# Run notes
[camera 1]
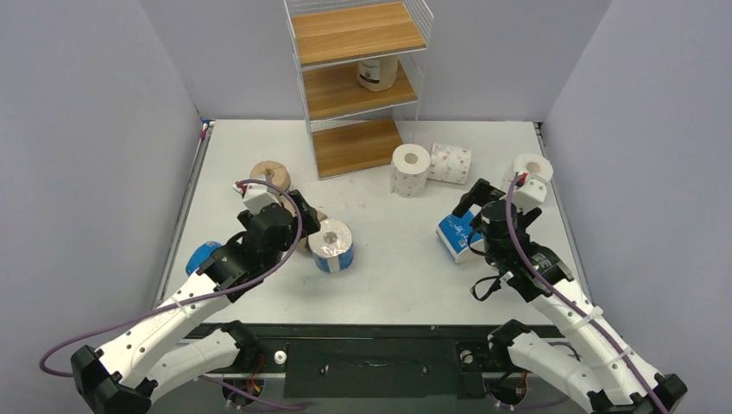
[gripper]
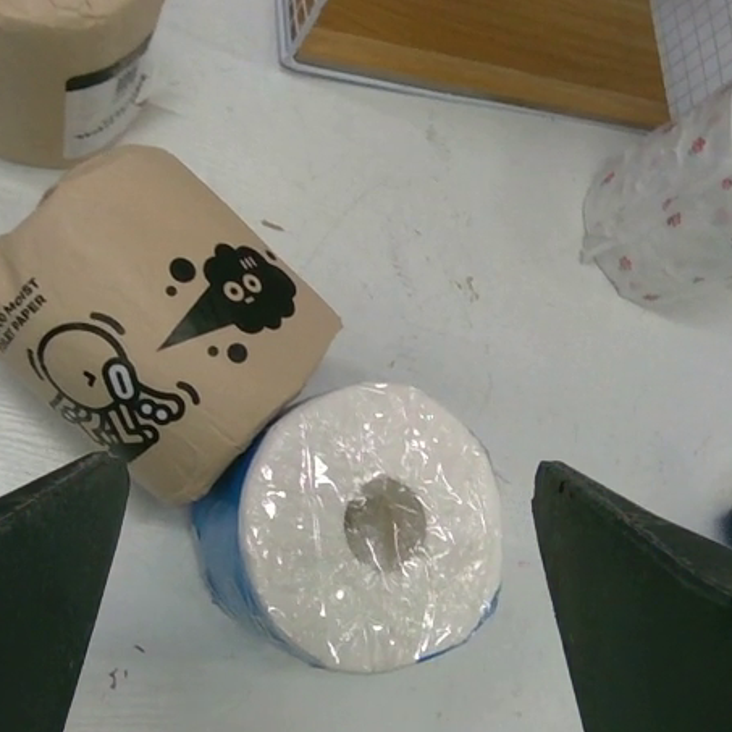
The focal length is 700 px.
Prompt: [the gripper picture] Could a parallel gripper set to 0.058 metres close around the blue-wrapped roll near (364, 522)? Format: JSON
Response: {"estimate": false}

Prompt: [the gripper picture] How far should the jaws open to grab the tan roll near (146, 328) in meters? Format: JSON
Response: {"estimate_m": 0.112}

